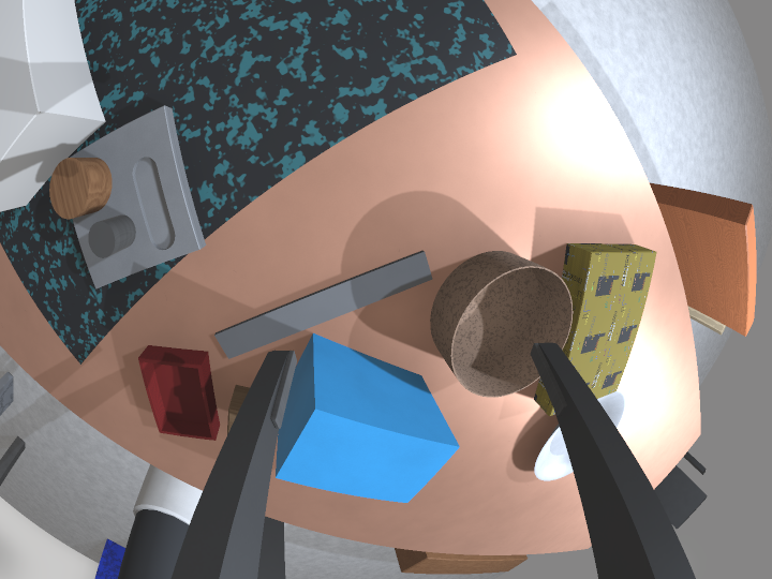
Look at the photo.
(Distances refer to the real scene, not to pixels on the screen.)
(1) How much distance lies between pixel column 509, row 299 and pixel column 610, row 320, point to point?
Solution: 10.9 cm
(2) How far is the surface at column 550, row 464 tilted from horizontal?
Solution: 28°
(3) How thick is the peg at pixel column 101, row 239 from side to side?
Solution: 2.2 cm
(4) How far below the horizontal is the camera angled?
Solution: 67°
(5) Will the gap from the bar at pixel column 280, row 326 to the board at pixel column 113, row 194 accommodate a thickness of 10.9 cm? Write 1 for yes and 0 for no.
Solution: 0
